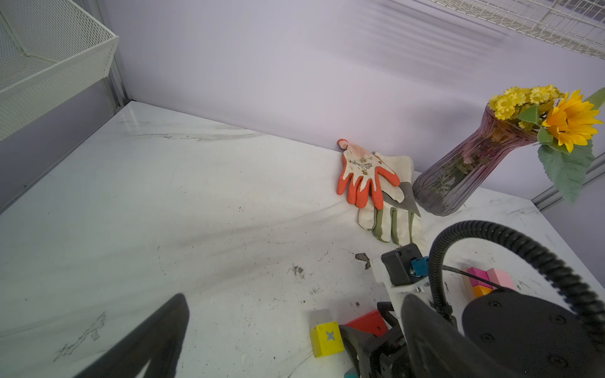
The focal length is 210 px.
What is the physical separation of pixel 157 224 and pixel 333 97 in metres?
0.42

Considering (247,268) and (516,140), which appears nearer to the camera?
(247,268)

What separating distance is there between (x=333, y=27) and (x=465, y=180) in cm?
38.2

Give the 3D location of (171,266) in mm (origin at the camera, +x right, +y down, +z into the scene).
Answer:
(-171, 103, 291)

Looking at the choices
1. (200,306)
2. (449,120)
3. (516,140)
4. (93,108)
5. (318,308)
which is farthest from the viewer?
(449,120)

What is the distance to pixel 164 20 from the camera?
1.336ft

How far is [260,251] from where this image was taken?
33.4 cm

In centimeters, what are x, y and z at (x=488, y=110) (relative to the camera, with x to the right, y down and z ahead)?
(32.7, -12.0, 36.4)

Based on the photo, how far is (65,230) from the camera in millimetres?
288

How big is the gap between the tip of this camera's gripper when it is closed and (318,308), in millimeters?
238

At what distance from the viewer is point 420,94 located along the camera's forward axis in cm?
47.1

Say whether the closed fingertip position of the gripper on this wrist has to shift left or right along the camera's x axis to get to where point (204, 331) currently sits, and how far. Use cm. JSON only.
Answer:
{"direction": "left", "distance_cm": 11.0}

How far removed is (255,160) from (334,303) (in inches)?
11.67

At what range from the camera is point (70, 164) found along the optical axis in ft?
1.16

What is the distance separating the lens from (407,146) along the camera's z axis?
0.56 m

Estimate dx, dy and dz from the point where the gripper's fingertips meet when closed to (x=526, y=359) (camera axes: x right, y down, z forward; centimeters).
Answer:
(12.1, 3.4, 1.7)

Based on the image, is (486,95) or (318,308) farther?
(486,95)

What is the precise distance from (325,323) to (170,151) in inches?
15.55

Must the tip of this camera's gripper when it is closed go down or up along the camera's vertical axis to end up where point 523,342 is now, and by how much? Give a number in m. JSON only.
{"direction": "down", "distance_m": 0.030}

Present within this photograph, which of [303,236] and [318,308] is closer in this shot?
[318,308]

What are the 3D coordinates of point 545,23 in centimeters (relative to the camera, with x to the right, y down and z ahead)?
(43.5, -26.5, 37.2)

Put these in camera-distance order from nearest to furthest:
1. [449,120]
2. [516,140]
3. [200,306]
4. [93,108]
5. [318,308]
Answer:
[200,306]
[318,308]
[516,140]
[93,108]
[449,120]

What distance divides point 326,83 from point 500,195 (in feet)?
1.90

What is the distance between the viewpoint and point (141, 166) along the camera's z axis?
38.2cm

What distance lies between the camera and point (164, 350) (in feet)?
0.27

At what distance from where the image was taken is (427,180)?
1.567 feet

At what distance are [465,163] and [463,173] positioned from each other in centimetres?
2.0
